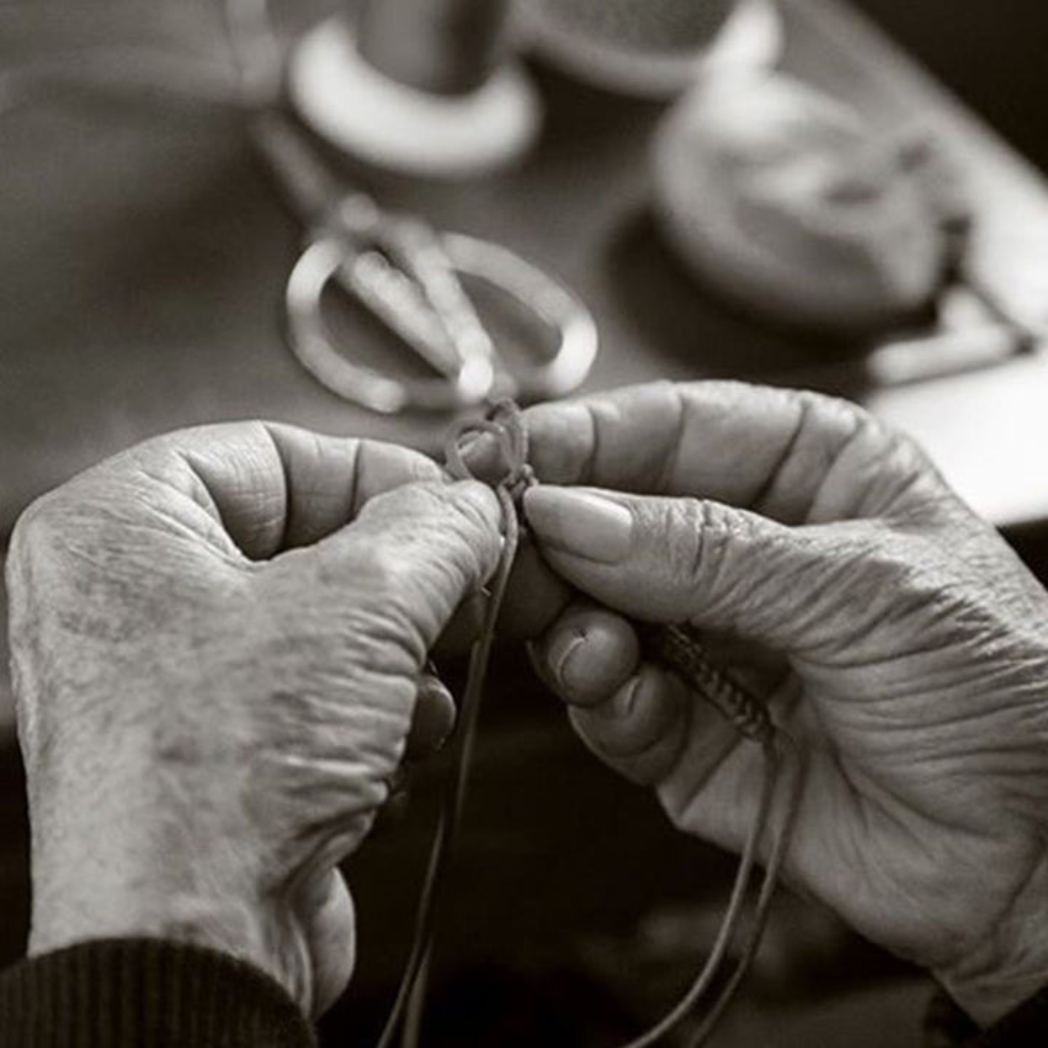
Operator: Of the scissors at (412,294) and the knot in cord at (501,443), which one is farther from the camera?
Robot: the scissors
